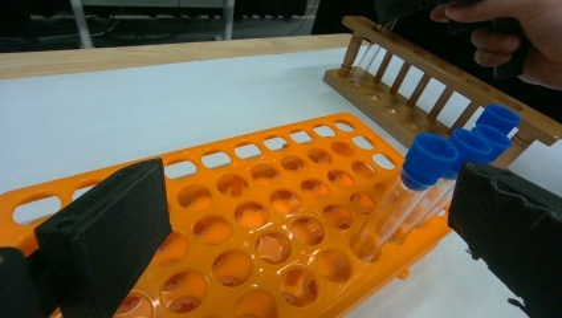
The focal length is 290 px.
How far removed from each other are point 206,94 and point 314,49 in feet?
0.941

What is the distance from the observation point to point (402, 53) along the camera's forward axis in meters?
0.296

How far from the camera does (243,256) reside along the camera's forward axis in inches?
5.48

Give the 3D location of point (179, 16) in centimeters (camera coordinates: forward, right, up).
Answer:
(196.9, -69.7, 98.5)

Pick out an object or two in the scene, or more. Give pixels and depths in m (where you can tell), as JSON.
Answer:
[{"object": "blue-capped tubes", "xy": [431, 155], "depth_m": 0.101}, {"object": "orange rack", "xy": [265, 199], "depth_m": 0.164}, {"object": "wooden rack", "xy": [423, 80]}]

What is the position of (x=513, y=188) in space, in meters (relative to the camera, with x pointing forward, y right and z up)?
(0.067, 0.055, -0.007)

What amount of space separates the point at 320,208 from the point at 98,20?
210.5 cm

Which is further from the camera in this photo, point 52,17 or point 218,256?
point 52,17

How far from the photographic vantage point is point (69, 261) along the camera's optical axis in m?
0.055

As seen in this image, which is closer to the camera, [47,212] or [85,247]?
[85,247]

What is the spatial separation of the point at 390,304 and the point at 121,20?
2.164 metres

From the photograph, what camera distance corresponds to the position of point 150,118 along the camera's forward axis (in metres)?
0.269

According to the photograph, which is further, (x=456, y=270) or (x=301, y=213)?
(x=456, y=270)

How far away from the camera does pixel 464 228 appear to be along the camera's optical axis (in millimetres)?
82

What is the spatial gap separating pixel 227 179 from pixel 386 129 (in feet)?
0.744

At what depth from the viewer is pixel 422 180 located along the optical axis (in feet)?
0.358

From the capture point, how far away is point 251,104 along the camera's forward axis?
1.051ft

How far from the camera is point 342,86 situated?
1.214 ft
